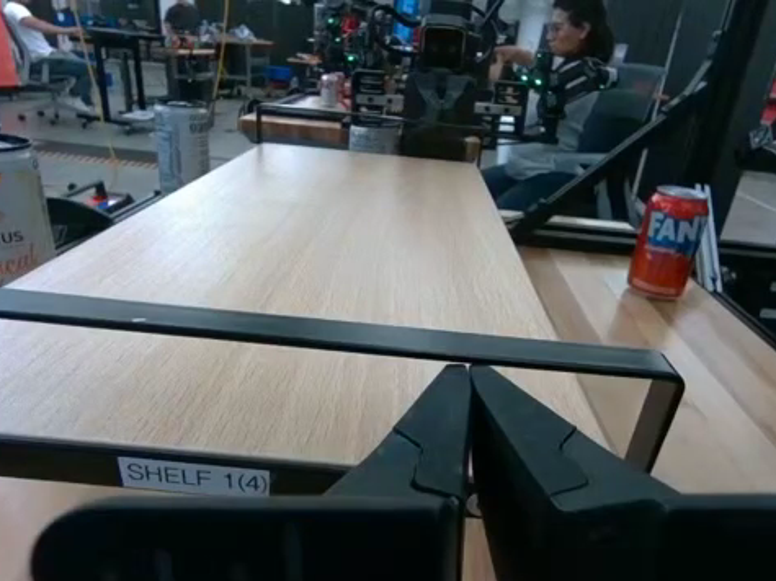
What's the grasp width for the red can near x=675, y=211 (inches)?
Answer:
Somewhere near 2.6 in.
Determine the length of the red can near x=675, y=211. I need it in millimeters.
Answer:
Estimated 126 mm.
